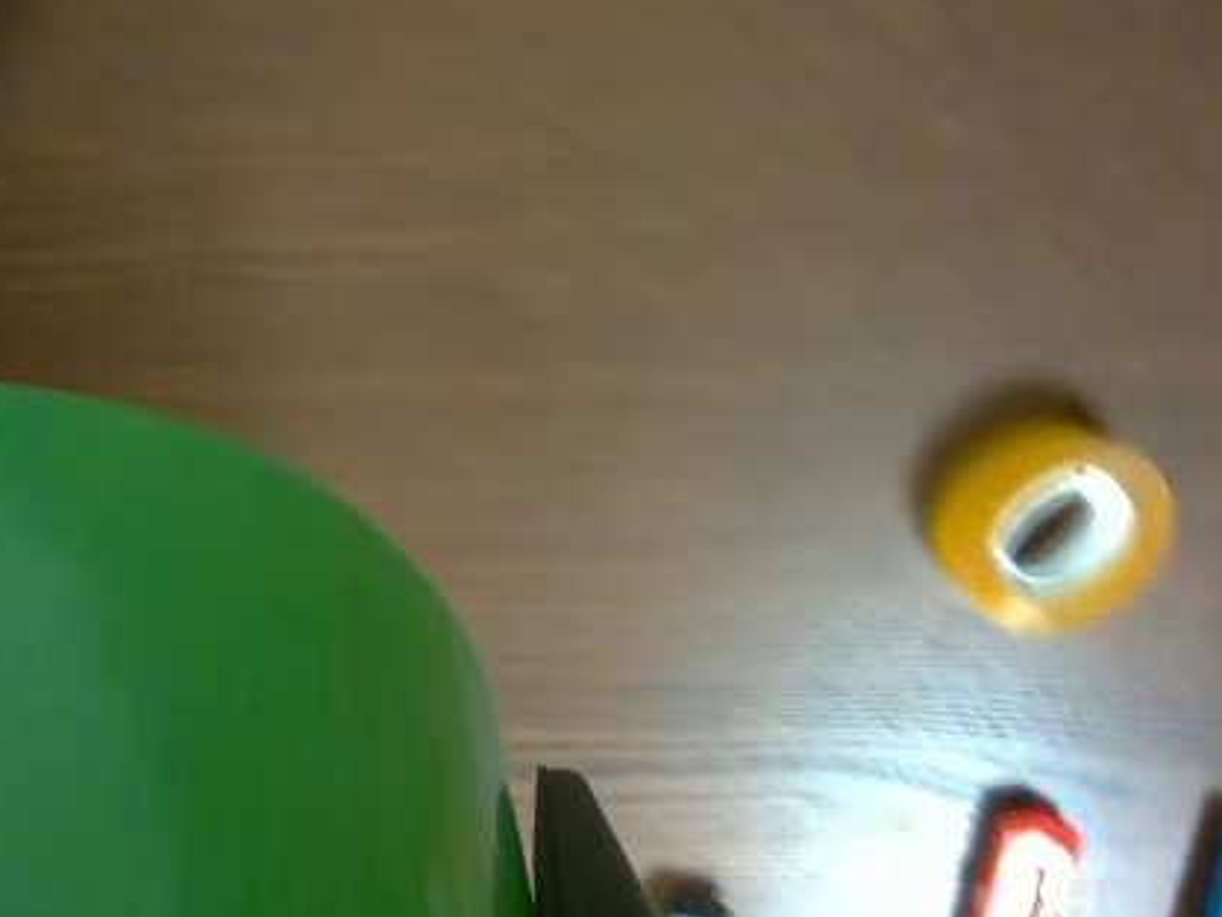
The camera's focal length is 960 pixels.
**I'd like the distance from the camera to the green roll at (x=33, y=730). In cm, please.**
5.9cm

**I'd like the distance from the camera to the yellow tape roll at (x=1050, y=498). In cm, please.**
26.0cm

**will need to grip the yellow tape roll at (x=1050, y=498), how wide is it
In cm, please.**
5.8cm

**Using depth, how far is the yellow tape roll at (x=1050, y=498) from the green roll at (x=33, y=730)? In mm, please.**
271mm

